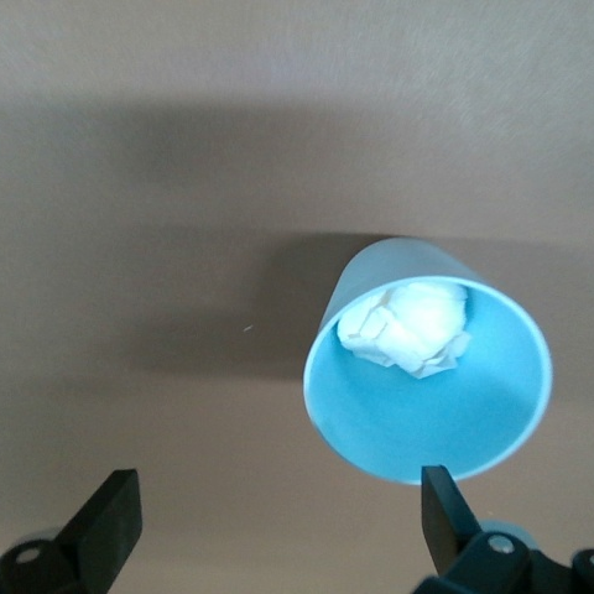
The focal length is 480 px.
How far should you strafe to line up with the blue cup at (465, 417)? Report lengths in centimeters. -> Just about 6.9 cm to the right.
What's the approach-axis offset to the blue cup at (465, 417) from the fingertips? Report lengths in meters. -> Roughly 0.018 m.
